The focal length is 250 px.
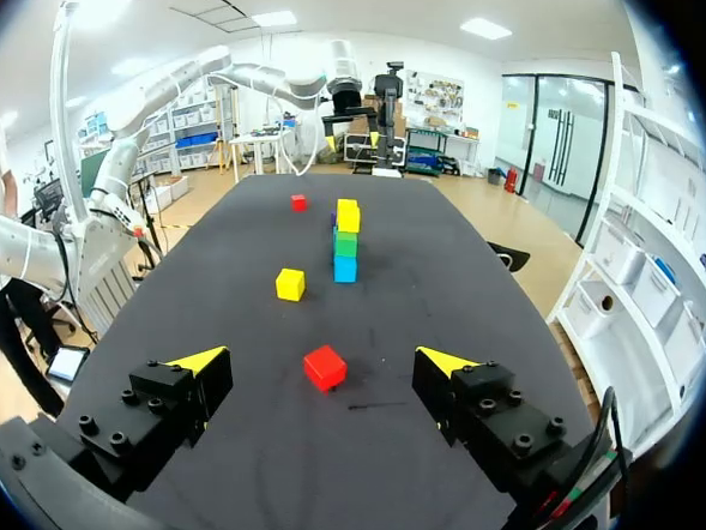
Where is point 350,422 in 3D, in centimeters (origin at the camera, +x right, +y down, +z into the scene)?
(0.1, 15.0, 20.8)

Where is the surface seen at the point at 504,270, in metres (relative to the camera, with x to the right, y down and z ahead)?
(0.300, 0.011, 0.438)

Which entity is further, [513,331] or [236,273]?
[236,273]

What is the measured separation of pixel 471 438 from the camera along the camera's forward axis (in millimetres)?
54

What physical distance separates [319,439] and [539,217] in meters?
4.121

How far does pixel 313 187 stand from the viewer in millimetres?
731

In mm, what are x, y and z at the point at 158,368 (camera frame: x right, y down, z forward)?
(-63, 35, 60)

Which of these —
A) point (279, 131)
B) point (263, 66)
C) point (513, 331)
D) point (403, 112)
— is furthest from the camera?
point (403, 112)

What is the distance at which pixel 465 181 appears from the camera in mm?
3919

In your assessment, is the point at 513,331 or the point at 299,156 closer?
the point at 513,331

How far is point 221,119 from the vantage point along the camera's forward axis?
133.62 inches

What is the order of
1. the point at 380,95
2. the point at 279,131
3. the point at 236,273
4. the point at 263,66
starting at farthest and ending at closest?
1. the point at 279,131
2. the point at 380,95
3. the point at 263,66
4. the point at 236,273

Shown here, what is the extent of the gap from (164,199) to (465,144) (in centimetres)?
515.8

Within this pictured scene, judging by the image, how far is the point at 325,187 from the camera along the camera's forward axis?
73.6 centimetres

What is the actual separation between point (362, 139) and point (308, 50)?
185.9 centimetres

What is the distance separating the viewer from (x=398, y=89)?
7.003ft

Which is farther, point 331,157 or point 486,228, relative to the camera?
point 331,157

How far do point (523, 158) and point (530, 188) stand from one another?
1.914 ft

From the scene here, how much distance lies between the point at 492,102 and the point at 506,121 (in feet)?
1.566

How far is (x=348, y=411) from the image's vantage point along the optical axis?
8.57 inches

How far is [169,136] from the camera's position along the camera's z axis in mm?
3427

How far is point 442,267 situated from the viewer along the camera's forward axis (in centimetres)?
43.2

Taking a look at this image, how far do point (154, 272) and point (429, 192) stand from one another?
780 millimetres
